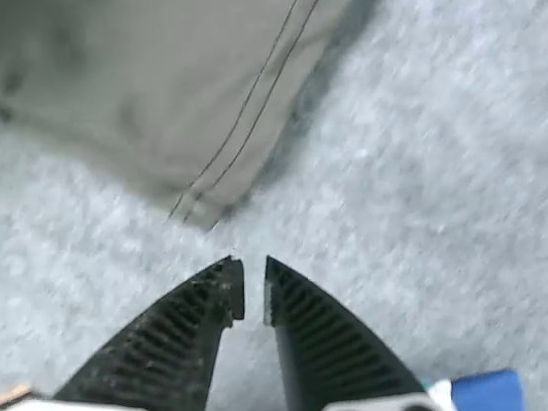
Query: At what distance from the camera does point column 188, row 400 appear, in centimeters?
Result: ~8.8cm
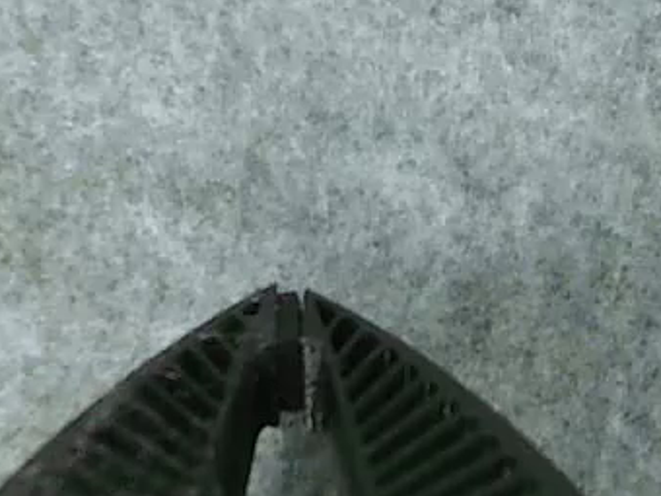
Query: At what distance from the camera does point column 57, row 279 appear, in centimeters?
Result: ~14.6cm
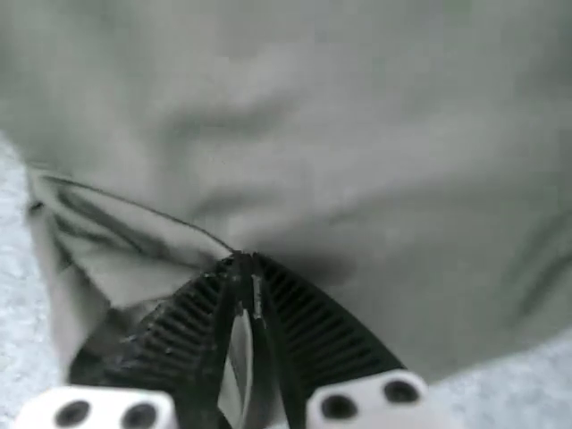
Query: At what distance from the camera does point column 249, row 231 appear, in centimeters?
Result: ~12.5cm
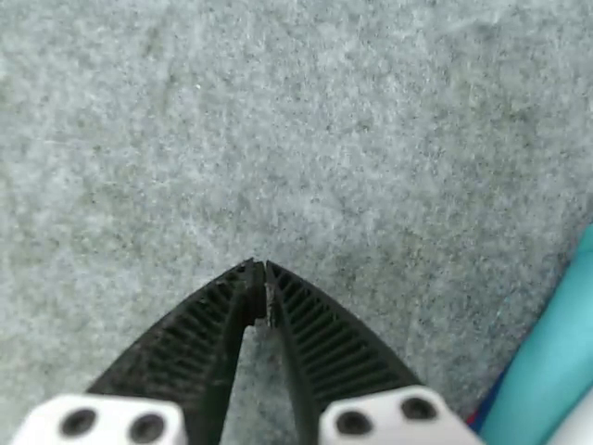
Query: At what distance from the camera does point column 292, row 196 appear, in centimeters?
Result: ~14.7cm
